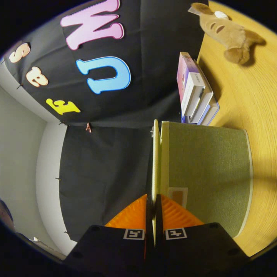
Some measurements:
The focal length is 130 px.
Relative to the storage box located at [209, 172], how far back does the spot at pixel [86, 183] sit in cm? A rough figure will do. About 97 cm.
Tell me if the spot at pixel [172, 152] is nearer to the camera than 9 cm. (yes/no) No.
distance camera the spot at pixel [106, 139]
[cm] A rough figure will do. About 126 cm.
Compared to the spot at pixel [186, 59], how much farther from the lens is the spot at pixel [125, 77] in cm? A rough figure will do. About 36 cm.
